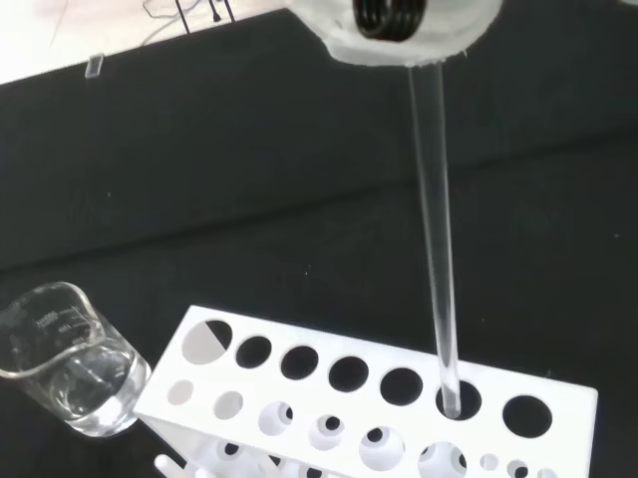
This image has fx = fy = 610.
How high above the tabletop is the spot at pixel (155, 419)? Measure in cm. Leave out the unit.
8.3
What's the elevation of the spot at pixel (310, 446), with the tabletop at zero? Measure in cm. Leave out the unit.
9.1
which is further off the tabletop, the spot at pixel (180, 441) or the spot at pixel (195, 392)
spot at pixel (195, 392)
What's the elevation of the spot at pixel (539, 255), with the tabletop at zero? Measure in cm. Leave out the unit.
0.0
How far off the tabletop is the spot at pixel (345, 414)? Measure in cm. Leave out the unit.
9.1
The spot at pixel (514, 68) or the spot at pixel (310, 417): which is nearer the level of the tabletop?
spot at pixel (514, 68)
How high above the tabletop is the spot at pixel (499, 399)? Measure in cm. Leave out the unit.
9.3
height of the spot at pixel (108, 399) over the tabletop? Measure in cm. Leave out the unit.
3.4
